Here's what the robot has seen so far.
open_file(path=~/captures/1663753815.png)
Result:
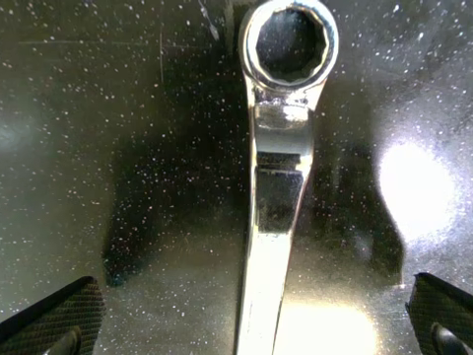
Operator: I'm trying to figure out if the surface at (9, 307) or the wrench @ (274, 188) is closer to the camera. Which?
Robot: The wrench @ (274, 188)
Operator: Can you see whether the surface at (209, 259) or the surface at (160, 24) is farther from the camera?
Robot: The surface at (209, 259)
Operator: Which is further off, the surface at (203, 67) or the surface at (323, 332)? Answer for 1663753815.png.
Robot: The surface at (323, 332)
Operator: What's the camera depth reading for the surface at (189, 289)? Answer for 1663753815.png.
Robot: About 106 millimetres
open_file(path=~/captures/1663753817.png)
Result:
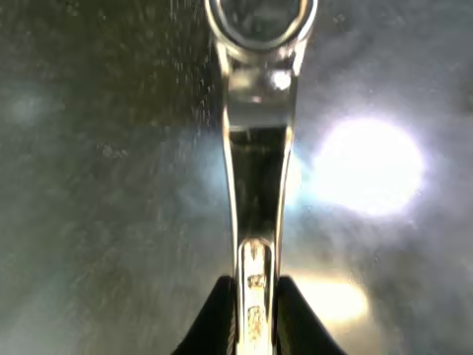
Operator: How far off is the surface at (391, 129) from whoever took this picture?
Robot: About 172 millimetres
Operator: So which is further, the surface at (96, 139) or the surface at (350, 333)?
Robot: The surface at (350, 333)
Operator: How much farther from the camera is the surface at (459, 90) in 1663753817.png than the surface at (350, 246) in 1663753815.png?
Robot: 65 millimetres
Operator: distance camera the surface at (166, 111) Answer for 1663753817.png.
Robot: About 171 millimetres
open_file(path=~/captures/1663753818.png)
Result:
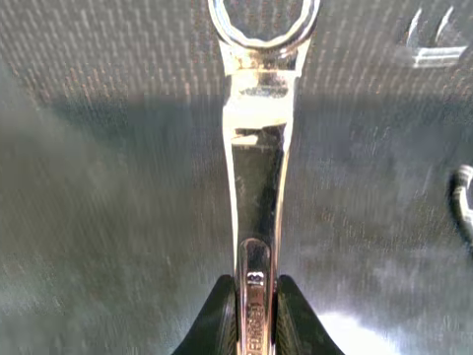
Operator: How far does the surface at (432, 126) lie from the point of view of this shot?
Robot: About 371 millimetres
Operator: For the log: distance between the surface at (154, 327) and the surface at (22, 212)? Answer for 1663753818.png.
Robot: About 207 millimetres
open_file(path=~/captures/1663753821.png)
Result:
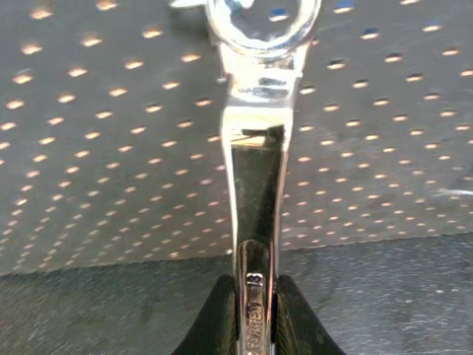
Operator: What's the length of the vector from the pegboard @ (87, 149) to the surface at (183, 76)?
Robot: About 78 millimetres
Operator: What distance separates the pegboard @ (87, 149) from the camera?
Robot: About 185 millimetres
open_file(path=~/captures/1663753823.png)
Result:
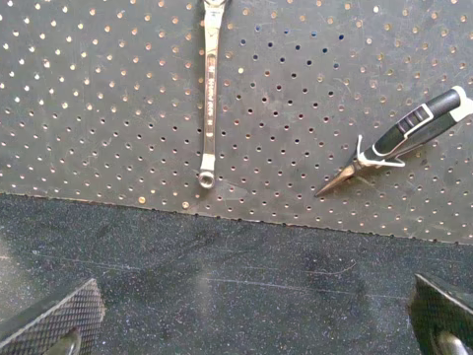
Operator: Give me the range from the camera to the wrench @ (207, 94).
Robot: About 316 millimetres
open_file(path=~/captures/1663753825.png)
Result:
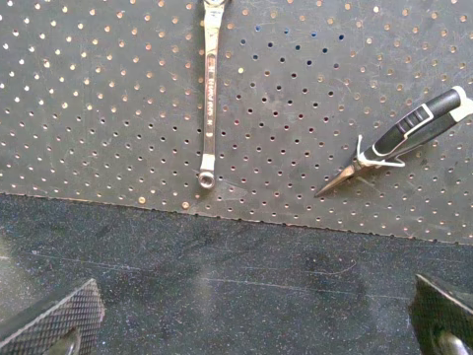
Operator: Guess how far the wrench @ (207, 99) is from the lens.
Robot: About 319 millimetres
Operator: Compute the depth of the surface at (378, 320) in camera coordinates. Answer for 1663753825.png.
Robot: About 274 millimetres
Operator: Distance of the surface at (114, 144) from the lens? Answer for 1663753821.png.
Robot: About 183 millimetres
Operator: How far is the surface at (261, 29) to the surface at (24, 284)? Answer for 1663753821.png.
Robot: About 335 millimetres
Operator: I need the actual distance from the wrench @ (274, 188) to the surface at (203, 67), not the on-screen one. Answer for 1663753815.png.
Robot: About 36 millimetres
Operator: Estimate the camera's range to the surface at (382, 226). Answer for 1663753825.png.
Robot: About 370 millimetres
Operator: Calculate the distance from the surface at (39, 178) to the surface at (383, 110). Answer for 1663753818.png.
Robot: About 426 millimetres
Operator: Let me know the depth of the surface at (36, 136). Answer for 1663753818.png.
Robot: About 410 millimetres
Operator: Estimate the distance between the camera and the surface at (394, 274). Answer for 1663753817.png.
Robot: About 209 millimetres
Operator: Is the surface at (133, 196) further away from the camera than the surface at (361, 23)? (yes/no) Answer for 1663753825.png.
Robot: Yes
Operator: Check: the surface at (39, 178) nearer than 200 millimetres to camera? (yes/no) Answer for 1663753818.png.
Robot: No
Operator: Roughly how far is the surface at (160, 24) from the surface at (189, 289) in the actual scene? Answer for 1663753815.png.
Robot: About 80 millimetres
